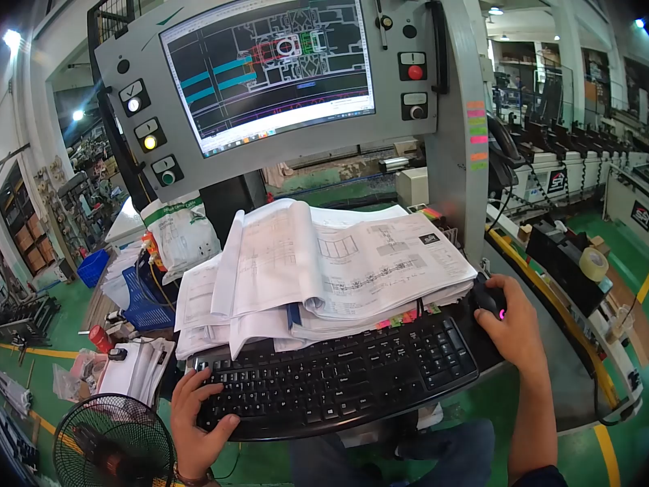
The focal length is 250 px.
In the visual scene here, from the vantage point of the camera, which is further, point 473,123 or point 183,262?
point 183,262

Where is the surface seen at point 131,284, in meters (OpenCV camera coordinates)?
(-0.759, 0.159, 0.757)

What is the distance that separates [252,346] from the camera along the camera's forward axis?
14.97 inches

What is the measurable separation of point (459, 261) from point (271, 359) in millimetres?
350

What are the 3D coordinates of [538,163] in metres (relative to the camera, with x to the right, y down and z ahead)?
(2.106, -0.801, 1.690)

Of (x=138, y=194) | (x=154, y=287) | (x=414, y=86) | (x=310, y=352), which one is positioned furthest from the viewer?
(x=154, y=287)

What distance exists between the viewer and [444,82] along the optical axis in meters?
0.360

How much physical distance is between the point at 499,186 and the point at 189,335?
0.717m

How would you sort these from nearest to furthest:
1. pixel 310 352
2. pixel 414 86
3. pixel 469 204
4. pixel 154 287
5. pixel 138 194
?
pixel 310 352, pixel 414 86, pixel 469 204, pixel 138 194, pixel 154 287

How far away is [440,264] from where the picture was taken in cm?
38.3

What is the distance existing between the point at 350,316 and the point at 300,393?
0.431 feet

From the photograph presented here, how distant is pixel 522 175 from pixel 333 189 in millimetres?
2779

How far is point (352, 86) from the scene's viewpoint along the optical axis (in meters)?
0.389

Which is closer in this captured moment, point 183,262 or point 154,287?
point 183,262

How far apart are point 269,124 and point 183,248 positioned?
465 mm

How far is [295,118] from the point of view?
41.3 cm

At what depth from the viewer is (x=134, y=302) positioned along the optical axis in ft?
2.631

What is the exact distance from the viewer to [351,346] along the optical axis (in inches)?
13.52

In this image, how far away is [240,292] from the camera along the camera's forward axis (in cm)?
37.8

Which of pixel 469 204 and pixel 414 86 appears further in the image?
pixel 469 204

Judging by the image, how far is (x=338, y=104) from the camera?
411 millimetres

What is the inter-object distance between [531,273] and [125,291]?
1842 mm

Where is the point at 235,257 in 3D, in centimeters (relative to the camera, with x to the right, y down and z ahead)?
(-16.9, 2.7, 45.2)
